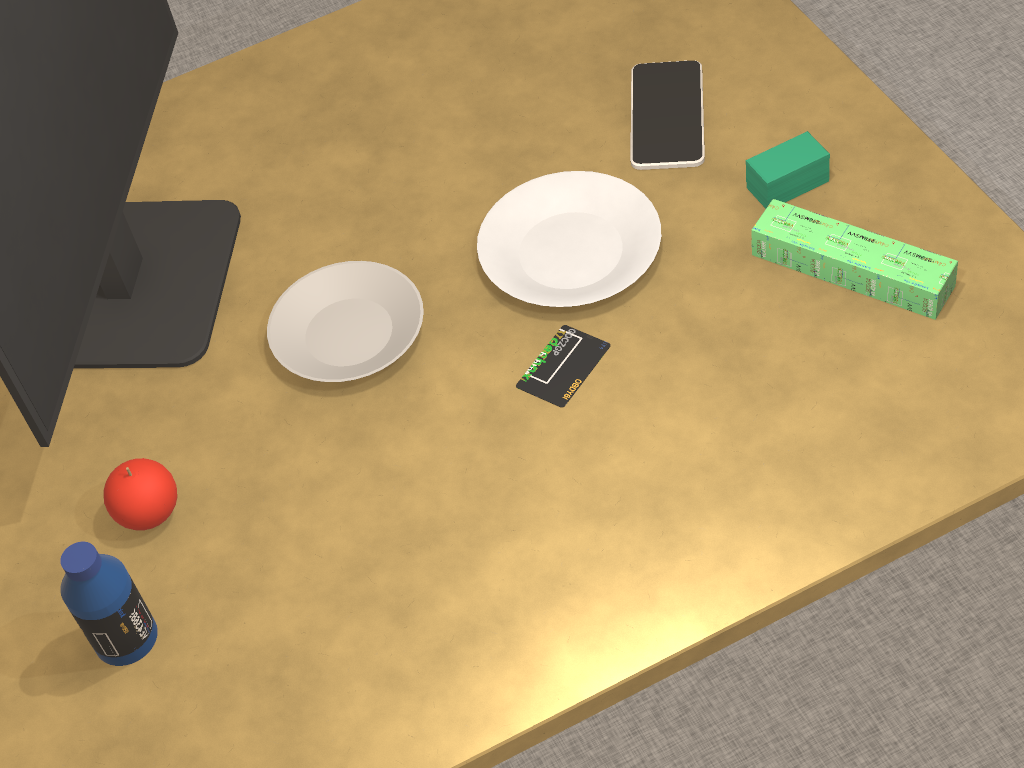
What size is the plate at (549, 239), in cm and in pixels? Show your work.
Actual span ≈ 17.9 cm
Edges: (478, 239), (660, 239)
Span in the image = 660 − 478 = 182 px
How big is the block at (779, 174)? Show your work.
Actual span ≈ 8.4 cm
Edges: (748, 189), (827, 152)
Span in the image = √((827 − 748)² + (189 − 152)²) = 87 px
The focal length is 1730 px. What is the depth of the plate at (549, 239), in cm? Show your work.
Depth = focal length × actual span ÷ span in the image = 1730 × 17.9 ÷ 182 = 170.1 cm
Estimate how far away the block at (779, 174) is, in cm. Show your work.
Depth = focal length × actual span ÷ span in the image = 1730 × 8.4 ÷ 87 = 167.0 cm
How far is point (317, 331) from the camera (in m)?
1.682
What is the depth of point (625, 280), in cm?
165.4
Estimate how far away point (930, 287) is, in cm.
157.7
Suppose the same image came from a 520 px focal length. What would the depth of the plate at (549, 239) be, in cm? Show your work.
Depth = focal length × actual span ÷ span in the image = 520 × 17.9 ÷ 182 = 51.1 cm
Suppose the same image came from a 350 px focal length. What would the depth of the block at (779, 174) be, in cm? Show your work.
Depth = focal length × actual span ÷ span in the image = 350 × 8.4 ÷ 87 = 33.8 cm
